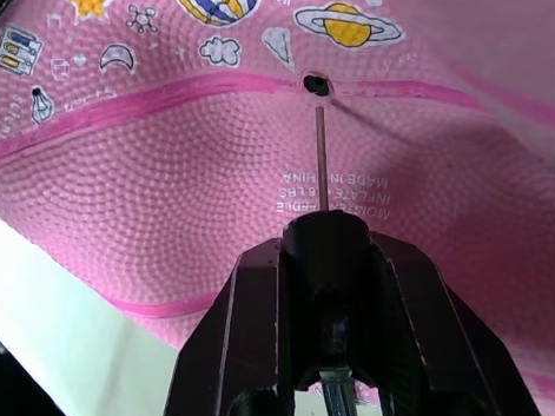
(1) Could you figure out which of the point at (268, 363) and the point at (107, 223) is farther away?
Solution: The point at (107, 223).
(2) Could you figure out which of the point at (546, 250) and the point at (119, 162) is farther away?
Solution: The point at (119, 162).
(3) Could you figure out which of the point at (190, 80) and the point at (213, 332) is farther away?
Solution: The point at (190, 80).
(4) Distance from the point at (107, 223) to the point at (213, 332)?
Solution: 5.6 centimeters.
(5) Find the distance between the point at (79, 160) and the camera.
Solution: 11.0 centimeters.
